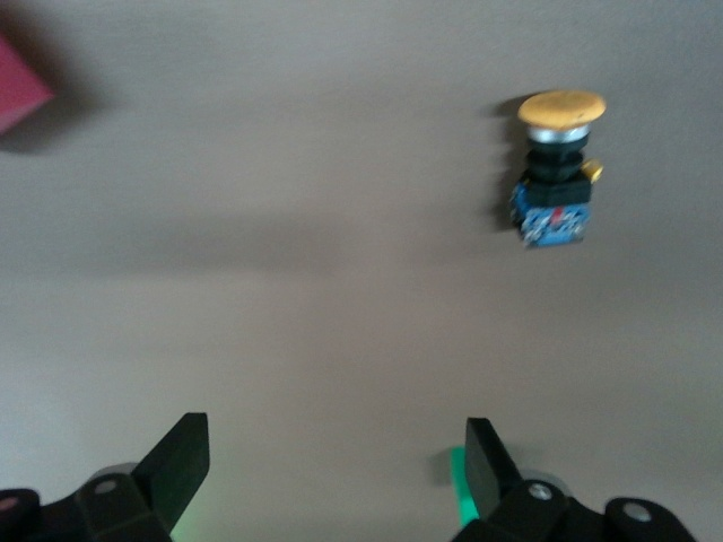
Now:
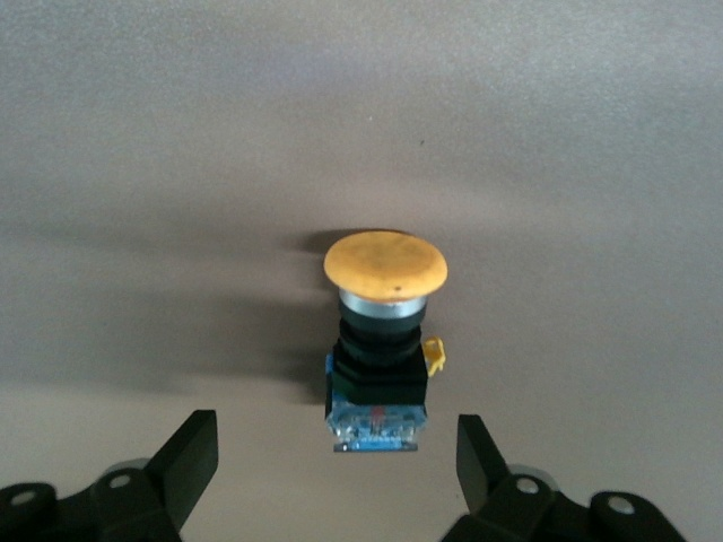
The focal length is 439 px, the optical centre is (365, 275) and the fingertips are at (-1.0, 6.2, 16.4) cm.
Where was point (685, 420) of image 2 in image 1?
out of view
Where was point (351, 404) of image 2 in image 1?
[540, 209]
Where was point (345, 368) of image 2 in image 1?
[535, 186]
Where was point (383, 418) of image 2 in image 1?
[561, 217]
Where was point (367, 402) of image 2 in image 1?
[552, 205]
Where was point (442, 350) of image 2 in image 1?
[597, 169]
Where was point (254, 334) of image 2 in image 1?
[460, 184]
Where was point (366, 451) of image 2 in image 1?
[548, 245]
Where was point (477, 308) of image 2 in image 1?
[621, 139]
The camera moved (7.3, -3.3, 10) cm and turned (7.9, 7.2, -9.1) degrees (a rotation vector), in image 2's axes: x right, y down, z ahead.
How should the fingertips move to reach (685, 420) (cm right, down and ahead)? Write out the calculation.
Match in image 1: out of view, so can't triangulate
Estimated depth ≈ 19.9 cm
Right of the camera ≈ 14.7 cm
Down from the camera ≈ 6.6 cm
Offset = (right, down, depth) - fingertips = (14.7, 6.6, 19.9) - (-1.0, 6.2, 16.4) = (15.7, 0.4, 3.5) cm
Would the fingertips close on that exact spot? no
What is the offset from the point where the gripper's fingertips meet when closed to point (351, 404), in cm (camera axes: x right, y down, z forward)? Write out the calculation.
Match in image 1: (540, 209)
Lens distortion: small
Corrected for the turn = (540, 209) rotated by (-7.9, -7.2, 9.1) degrees = (481, 294)
Disparity in x = 481 - 351 = 130 px
Pixels from centre = 481 - 365 = 116 px
Depth = (focal length × move right - pixels from centre × move ahead) / disparity = (439 × 7.3 - 116 × 10) / 130 = (3204.7 - 1160) / 130 = 2044.7 / 130 = 15.7 cm
Right of the camera = (x - centre x) × depth / focal length = (351 - 365) × 15.7 / 439 = -0.5 cm
Down from the camera = (y - centre y) × depth / focal length = (404 - 275) × 15.7 / 439 = 4.6 cm
Offset = (right, down, depth) - fingertips = (-0.5, 4.6, 15.7) - (-1.0, 6.2, 16.4) = (0.5, -1.6, -0.7) cm
Would the fingertips close on that exact spot? maybe
